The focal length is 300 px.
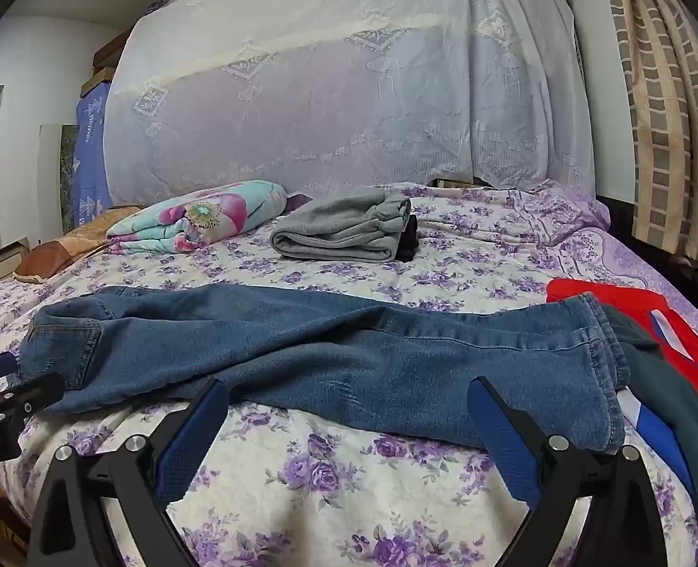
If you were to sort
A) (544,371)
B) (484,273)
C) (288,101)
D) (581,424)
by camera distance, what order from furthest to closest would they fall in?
(288,101)
(484,273)
(544,371)
(581,424)

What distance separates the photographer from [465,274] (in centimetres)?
46.8

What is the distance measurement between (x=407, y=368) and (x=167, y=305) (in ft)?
0.811

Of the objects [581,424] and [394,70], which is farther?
[394,70]

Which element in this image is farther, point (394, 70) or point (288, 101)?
point (288, 101)

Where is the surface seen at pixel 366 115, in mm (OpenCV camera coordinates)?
(55, -518, 819)

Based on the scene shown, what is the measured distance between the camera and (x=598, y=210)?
59.6cm

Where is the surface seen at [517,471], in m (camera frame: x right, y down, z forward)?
(0.048, 0.053, 0.063)

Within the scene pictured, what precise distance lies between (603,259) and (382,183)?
0.652m

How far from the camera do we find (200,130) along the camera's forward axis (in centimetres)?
92.1

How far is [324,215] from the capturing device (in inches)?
23.04

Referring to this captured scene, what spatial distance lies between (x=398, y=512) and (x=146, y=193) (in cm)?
139.1

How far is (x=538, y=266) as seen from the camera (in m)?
0.510

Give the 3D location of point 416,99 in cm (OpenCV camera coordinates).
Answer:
(19.7, -54.7, 75.2)

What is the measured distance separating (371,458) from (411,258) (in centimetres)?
44.0

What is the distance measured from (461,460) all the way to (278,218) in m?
0.852

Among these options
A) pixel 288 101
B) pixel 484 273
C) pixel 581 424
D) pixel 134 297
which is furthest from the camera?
pixel 288 101

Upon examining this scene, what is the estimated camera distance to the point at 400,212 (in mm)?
565

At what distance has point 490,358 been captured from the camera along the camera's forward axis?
222mm

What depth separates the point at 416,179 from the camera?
0.833m

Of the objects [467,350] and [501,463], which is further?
[467,350]

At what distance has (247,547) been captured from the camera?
0.330 ft

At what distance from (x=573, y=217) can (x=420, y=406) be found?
2.433ft
